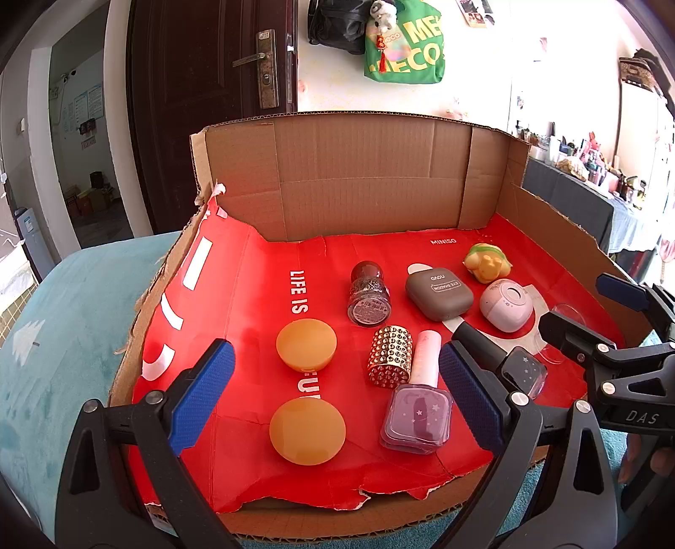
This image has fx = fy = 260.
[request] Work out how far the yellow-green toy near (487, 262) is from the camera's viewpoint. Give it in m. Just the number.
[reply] 0.21
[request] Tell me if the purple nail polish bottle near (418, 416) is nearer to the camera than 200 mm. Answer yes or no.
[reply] Yes
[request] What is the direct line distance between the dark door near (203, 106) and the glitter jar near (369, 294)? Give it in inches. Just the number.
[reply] 35
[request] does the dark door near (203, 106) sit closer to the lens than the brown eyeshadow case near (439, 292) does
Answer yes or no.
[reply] No
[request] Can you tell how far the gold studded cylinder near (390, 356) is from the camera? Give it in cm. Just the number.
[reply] 14
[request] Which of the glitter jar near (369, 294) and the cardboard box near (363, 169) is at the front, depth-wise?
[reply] glitter jar
